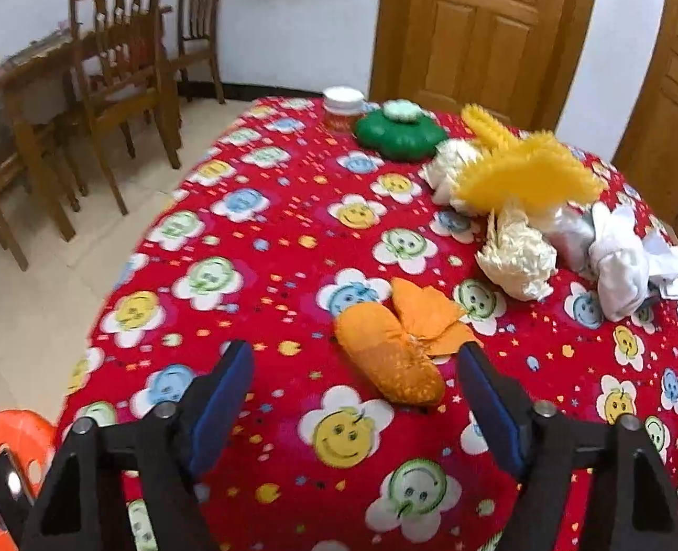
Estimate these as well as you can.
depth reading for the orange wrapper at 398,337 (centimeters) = 13.8
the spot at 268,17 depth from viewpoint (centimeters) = 132.9
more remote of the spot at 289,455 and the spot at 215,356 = spot at 215,356
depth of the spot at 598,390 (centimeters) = 13.4
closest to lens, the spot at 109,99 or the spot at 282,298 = spot at 282,298
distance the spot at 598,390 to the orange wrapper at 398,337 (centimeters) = 13.1
